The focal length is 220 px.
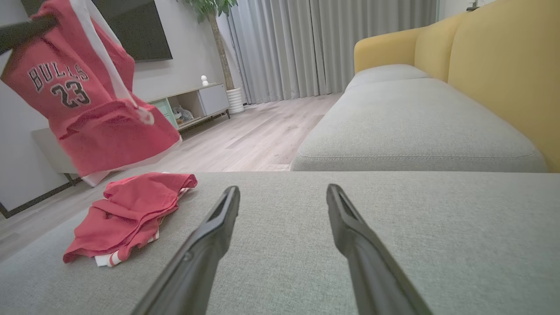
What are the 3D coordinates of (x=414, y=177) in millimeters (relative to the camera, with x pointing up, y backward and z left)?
(-4, -328, -206)

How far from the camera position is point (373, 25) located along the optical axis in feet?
9.296

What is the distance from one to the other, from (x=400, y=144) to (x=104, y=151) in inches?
21.85

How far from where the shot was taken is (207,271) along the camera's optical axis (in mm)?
68

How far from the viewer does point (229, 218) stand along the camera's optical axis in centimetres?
8.8

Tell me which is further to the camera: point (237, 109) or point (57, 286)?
point (237, 109)

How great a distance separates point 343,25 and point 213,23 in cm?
178.0

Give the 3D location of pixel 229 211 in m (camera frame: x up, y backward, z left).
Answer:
(-0.015, -0.089, 0.021)

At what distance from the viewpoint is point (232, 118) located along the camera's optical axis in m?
3.042

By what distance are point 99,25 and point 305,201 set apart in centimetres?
37.2

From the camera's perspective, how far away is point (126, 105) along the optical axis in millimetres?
255

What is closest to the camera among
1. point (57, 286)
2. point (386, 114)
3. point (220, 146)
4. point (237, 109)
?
point (57, 286)

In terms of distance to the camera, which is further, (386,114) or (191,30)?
(191,30)

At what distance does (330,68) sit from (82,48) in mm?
3486

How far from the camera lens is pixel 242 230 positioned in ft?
0.893

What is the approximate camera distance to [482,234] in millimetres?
202

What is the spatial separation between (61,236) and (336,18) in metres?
3.633

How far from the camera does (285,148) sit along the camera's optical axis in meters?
1.596

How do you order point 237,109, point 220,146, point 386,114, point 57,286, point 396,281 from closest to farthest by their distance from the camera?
1. point 396,281
2. point 57,286
3. point 386,114
4. point 220,146
5. point 237,109

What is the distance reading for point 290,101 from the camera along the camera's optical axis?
3.454 meters

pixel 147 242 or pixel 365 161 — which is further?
pixel 365 161

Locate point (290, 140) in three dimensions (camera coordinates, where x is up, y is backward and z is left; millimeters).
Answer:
(279, -1744, -79)

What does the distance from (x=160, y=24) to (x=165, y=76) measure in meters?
0.538
